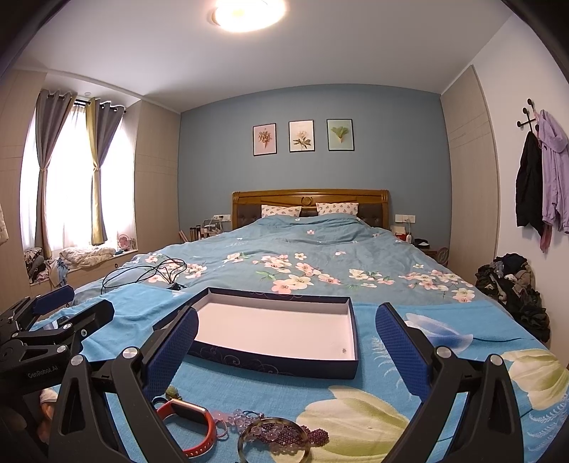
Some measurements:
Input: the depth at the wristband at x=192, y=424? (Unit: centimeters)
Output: Somewhere near 15.2 cm.
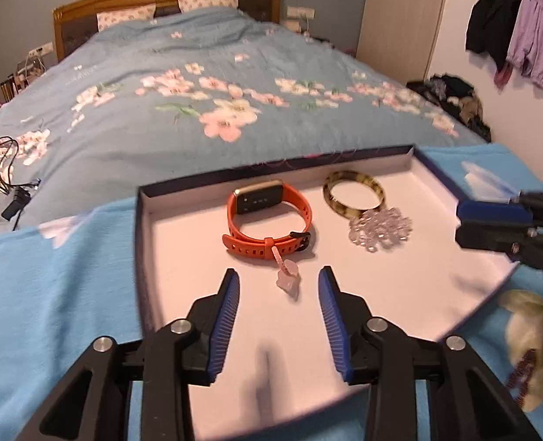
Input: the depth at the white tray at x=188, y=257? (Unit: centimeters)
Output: Somewhere near 19.4 cm.
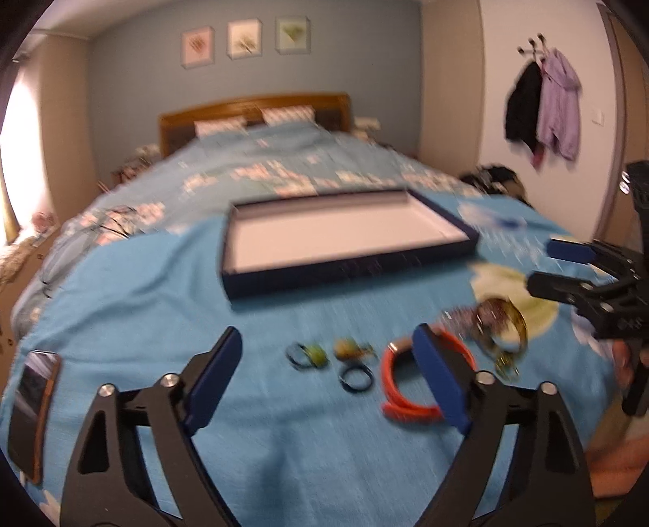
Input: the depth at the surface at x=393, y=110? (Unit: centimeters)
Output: Somewhere near 222.9 cm.
